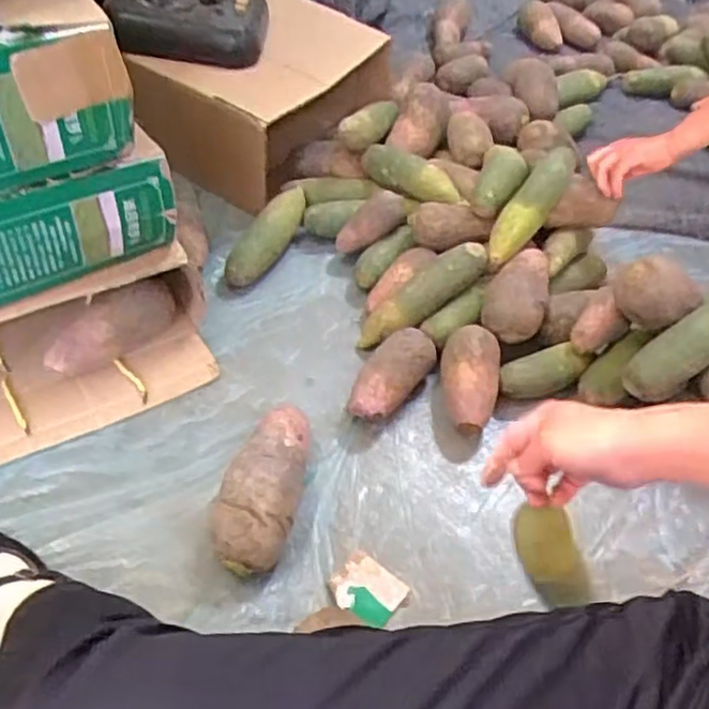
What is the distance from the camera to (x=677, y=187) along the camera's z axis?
126.7 centimetres

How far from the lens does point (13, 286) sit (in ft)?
2.514

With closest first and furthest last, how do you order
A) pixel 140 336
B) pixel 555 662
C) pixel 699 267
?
pixel 555 662
pixel 140 336
pixel 699 267

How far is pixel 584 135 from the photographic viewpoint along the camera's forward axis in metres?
1.343

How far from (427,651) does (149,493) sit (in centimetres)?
52.7

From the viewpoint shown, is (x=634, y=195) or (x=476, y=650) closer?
(x=476, y=650)

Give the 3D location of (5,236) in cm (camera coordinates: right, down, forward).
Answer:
(-35.3, -12.0, 72.4)

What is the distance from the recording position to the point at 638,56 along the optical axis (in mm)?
1543

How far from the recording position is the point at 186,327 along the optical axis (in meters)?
0.952

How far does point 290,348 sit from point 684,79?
1.120 meters

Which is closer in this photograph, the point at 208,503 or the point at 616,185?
the point at 208,503

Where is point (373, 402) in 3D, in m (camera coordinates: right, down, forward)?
(0.022, 0.057, 0.851)

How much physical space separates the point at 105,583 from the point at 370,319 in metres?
0.468

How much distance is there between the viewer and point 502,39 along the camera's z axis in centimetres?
161.9

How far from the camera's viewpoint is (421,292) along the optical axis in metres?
0.937

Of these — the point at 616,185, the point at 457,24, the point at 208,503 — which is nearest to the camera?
the point at 208,503

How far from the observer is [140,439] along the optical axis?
2.770 ft

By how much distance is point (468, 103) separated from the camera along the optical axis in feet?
4.138

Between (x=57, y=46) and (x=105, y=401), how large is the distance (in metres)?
0.416

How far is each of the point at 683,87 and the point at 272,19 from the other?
88.6cm

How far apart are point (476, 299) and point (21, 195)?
0.563 metres

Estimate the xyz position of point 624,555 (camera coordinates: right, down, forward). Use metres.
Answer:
(0.300, 0.223, 0.792)

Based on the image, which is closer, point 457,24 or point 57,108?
point 57,108
